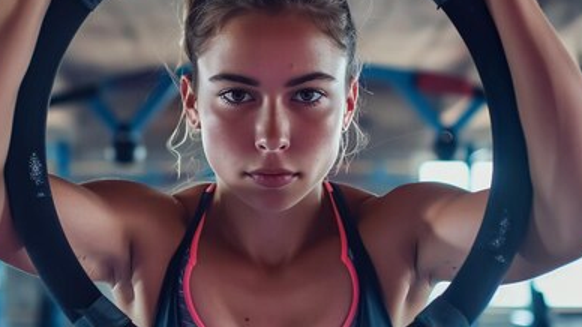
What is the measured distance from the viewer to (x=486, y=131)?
769cm

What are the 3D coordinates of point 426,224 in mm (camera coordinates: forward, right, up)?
(1204, 178, -80)

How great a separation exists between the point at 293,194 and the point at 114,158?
110 inches

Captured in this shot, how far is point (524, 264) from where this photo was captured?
1059 mm

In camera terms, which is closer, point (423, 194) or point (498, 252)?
point (498, 252)

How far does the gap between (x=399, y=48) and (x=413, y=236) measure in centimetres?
507

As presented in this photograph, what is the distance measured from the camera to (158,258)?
1231 millimetres

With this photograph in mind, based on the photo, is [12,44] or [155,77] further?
[155,77]

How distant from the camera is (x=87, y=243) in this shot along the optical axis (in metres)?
1.13

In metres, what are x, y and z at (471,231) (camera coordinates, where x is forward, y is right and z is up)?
(1.10, 0.22, -0.08)

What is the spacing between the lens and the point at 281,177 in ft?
3.39

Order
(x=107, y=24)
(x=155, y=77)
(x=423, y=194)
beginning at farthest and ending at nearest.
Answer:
(x=107, y=24)
(x=155, y=77)
(x=423, y=194)

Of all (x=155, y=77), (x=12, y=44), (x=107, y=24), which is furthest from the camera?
(x=107, y=24)

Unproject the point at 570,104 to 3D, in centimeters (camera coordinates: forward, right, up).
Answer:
(94, 28, 6)

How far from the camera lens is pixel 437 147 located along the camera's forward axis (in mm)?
3483

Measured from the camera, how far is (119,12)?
5.18 m

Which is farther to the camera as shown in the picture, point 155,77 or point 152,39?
point 152,39

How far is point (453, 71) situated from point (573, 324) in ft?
7.29

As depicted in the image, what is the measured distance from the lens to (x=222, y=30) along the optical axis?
108 centimetres

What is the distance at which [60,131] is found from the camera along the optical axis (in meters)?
7.69

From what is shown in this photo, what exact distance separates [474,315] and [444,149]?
2.37 metres

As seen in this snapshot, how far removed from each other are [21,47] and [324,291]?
1.69ft

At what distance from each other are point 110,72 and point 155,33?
122 cm
